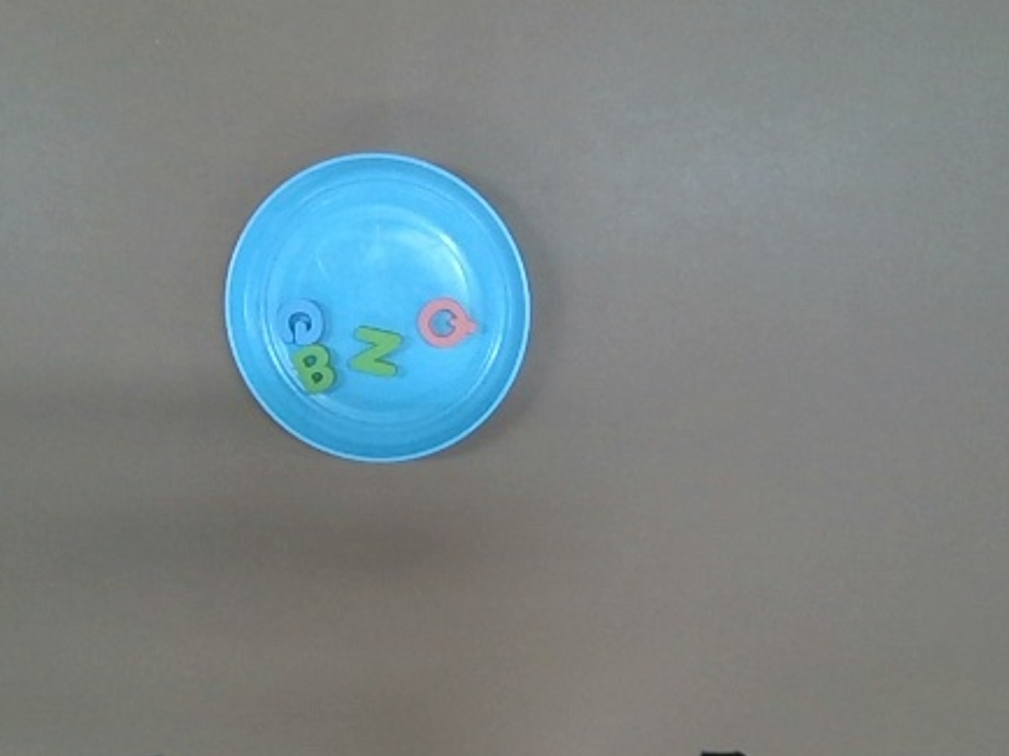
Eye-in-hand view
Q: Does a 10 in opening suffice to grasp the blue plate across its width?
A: yep
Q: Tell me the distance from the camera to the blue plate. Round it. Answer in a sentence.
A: From the viewpoint of this photo, the blue plate is 24 in away.
